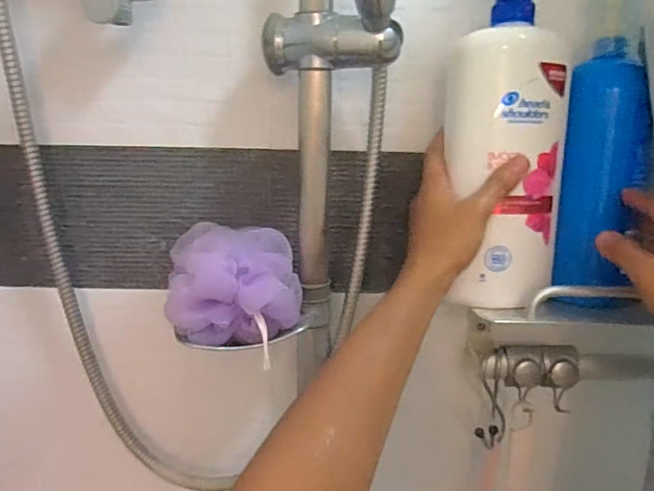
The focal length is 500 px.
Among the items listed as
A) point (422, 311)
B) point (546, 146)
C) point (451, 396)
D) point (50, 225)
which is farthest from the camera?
point (451, 396)

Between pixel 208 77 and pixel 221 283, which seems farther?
pixel 208 77

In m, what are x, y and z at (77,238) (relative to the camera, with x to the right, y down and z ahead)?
(-0.254, -0.007, 0.513)

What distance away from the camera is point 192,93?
49.2 centimetres

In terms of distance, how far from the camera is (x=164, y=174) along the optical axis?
0.505m

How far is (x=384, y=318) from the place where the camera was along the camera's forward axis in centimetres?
35.4

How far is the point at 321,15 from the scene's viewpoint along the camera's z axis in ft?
1.395

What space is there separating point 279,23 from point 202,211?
19.6cm

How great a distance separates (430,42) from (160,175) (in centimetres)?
29.2

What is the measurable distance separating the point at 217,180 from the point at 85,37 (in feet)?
0.596

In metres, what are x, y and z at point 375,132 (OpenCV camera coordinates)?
(0.044, -0.104, 0.464)

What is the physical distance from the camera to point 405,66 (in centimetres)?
48.0

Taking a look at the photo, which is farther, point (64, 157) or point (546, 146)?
point (64, 157)

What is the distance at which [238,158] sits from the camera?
19.77 inches

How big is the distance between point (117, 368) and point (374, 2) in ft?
1.418

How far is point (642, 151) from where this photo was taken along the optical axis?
0.415m

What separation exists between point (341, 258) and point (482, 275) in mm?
144

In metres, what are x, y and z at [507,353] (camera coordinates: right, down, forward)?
(0.167, 0.100, 0.467)

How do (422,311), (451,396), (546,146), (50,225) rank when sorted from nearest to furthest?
(422,311) → (546,146) → (50,225) → (451,396)

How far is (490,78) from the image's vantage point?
16.62 inches

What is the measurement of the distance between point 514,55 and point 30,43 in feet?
1.467

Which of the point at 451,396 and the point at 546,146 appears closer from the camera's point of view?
the point at 546,146

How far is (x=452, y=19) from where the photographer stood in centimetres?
47.4
